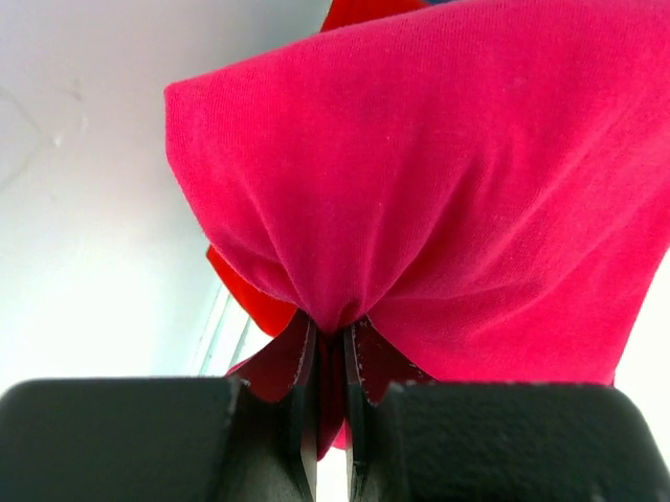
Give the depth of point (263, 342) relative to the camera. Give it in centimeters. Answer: Somewhere near 35.2 centimeters.
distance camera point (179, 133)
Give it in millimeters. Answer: Around 113 millimeters.
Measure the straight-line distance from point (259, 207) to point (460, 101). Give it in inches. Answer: Best guess: 2.4 inches.
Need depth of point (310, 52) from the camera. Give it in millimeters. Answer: Roughly 107 millimeters from the viewpoint.
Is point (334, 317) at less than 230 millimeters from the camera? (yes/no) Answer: Yes.
